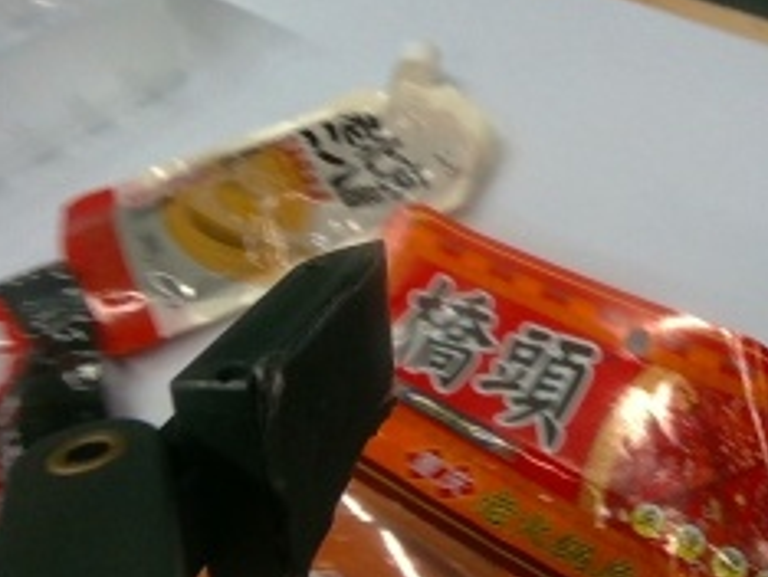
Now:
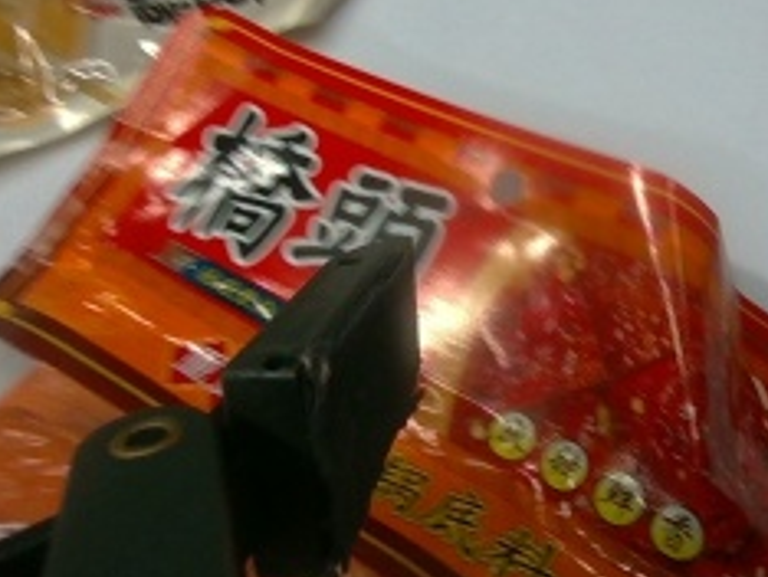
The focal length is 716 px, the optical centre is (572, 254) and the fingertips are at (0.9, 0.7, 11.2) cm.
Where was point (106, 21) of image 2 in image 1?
[322, 205]
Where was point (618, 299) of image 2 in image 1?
[723, 425]
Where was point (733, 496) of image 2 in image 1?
out of view
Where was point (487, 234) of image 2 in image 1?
[625, 375]
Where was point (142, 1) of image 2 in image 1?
[342, 187]
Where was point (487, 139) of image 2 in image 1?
[621, 306]
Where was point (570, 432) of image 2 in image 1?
[691, 518]
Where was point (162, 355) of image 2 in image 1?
[400, 458]
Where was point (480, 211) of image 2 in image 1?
[619, 359]
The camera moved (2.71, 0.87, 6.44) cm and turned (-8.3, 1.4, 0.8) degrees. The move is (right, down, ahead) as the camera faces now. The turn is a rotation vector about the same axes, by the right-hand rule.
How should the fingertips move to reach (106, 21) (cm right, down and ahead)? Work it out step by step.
Same point in image 1: (322, 205)
Lens distortion: small
With the camera's turn undone = (322, 205) rotated by (8.3, -1.4, -0.8) degrees = (295, 102)
Shift in x = 295 - 106 = 189 px
Pixels from centre = 295 - 572 = -277 px
Depth = (focal length · move right - pixels from centre · move ahead) / shift = (716 · 2.71 - (-277) · 6.44) / 189 = (1940.36 - (-1783.88)) / 189 = 3724.24 / 189 = 19.7 cm
Right of the camera ≈ -13.0 cm
Down from the camera ≈ -6.5 cm
Offset = (right, down, depth) - fingertips = (-13.0, -6.5, 19.7) - (0.9, 0.7, 11.2) = (-13.9, -7.2, 8.5) cm
Between the fingers? no
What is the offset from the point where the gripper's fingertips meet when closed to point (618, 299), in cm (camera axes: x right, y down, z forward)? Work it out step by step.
Same point in image 1: (723, 425)
Lens distortion: small
With the camera's turn undone = (723, 425) rotated by (8.3, -1.4, -0.8) degrees = (703, 316)
Shift in x = 703 - 618 = 85 px
Pixels from centre = 703 - 572 = 131 px
Depth = (focal length · move right - pixels from centre · move ahead) / shift = (716 · 2.71 - 131 · 6.44) / 85 = (1940.36 - 843.64) / 85 = 1096.72 / 85 = 12.9 cm
Right of the camera = (x - centre x) · depth / focal length = (618 - 572) · 12.9 / 716 = 0.8 cm
Down from the camera = (y - centre y) · depth / focal length = (299 - 254) · 12.9 / 716 = 0.8 cm
Offset = (right, down, depth) - fingertips = (0.8, 0.8, 12.9) - (0.9, 0.7, 11.2) = (-0.1, 0.1, 1.7) cm
Between the fingers? no
